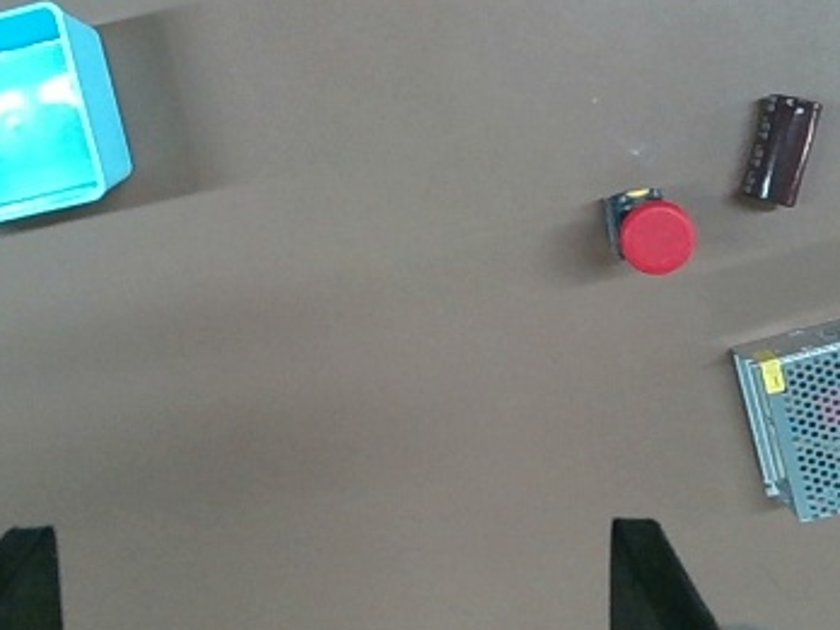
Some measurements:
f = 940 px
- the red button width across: 0.040 meters
